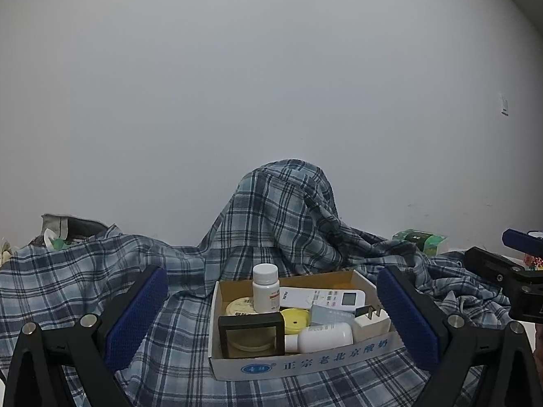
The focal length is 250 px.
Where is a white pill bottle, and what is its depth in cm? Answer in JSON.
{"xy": [265, 272], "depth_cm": 28.1}
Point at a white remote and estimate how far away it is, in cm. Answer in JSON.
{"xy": [292, 297], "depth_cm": 37.2}
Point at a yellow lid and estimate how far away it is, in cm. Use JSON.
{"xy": [297, 319], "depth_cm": 31.9}
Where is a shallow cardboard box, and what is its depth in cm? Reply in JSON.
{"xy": [272, 367], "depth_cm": 21.8}
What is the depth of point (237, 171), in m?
0.560
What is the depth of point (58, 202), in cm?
46.7
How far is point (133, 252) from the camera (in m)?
0.368
